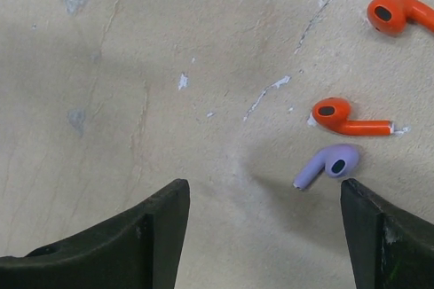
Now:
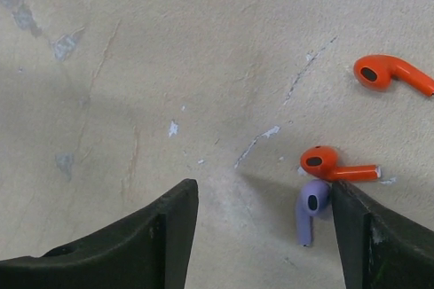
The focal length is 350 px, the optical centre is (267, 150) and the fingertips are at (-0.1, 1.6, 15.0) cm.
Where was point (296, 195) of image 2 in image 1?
[305, 148]
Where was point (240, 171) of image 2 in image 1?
[249, 123]
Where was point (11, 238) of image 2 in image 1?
[26, 195]
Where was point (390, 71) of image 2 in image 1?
[405, 12]
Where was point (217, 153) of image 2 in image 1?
[226, 105]
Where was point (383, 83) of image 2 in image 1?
[398, 26]
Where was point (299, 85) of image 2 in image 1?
[311, 32]
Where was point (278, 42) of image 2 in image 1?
out of view
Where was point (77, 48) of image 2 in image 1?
[89, 1]
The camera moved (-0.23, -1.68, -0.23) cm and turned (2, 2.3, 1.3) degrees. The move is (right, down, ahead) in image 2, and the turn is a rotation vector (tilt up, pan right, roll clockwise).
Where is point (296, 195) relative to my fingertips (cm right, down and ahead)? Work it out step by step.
In image 1: (305, 148)
Lens distortion: small
Without the rotation = (305, 148) rotated by (-2, -2.3, -1.3) degrees = (291, 160)
Shift in y = 160 - 195 = -35 px
Pixels from centre = 160 - 150 = 10 px
Depth = (focal length * move down - pixels from centre * move ahead) / shift = (350 * (-1.68) - 10 * (-0.23)) / (-35) = (-588 - (-2.3)) / (-35) = -585.7 / (-35) = 16.7 cm
Right of the camera = (x - centre x) * depth / focal length = (296 - 267) * 16.7 / 350 = 1.4 cm
Down from the camera = (y - centre y) * depth / focal length = (195 - 150) * 16.7 / 350 = 2.1 cm
Offset = (right, down, depth) - fingertips = (1.4, 2.1, 16.7) - (-0.1, 1.6, 15.0) = (1.5, 0.5, 1.7) cm
If I closed now, would that point be between the fingertips? maybe
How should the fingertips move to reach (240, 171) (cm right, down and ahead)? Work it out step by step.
In image 1: (249, 123)
Lens distortion: small
Without the rotation = (249, 123) rotated by (-2, -2.3, -1.3) degrees = (234, 136)
Shift in y = 136 - 171 = -35 px
Pixels from centre = 136 - 150 = -14 px
Depth = (focal length * move down - pixels from centre * move ahead) / shift = (350 * (-1.68) - (-14) * (-0.23)) / (-35) = (-588 - 3.22) / (-35) = -591.22 / (-35) = 16.9 cm
Right of the camera = (x - centre x) * depth / focal length = (240 - 267) * 16.9 / 350 = -1.3 cm
Down from the camera = (y - centre y) * depth / focal length = (171 - 150) * 16.9 / 350 = 1.0 cm
Offset = (right, down, depth) - fingertips = (-1.3, 1.0, 16.9) - (-0.1, 1.6, 15.0) = (-1.2, -0.6, 1.9) cm
If I closed now, would that point be between the fingertips? no
